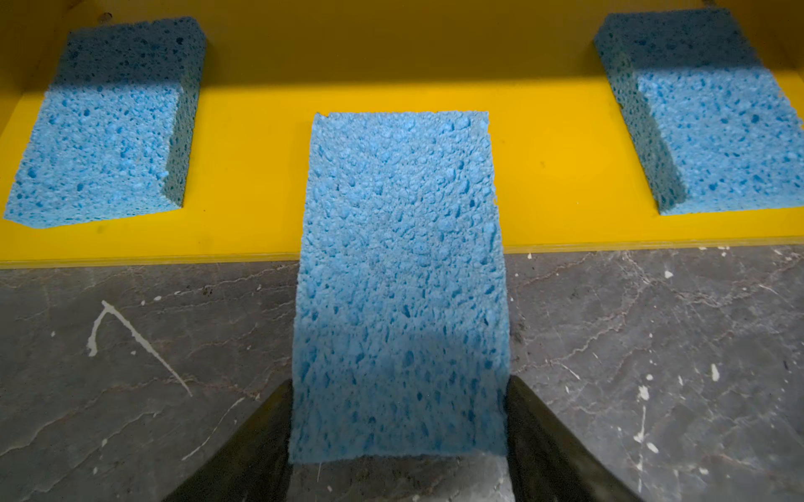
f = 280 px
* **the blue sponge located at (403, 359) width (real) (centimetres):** 7.3
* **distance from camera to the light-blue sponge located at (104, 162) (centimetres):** 14.2
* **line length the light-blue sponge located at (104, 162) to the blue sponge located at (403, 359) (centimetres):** 17.5
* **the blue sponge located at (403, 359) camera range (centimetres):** 9.2
